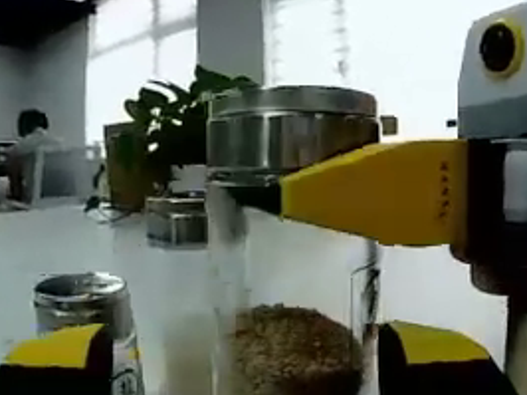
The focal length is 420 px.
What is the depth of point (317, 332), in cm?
10.2
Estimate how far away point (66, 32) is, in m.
4.477
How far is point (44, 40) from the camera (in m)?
4.798
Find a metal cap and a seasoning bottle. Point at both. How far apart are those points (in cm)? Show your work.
Metal cap: at (335, 100), depth ≈ 10.5 cm
Seasoning bottle: at (290, 286), depth ≈ 10.2 cm
Gap across the image ≈ 4.9 cm
Depth gap = 10.5 - 10.2 = 0.3 cm
Total distance = √(gap across the image² + depth gap²) = √(4.9² + 0.3²) = 4.9 cm
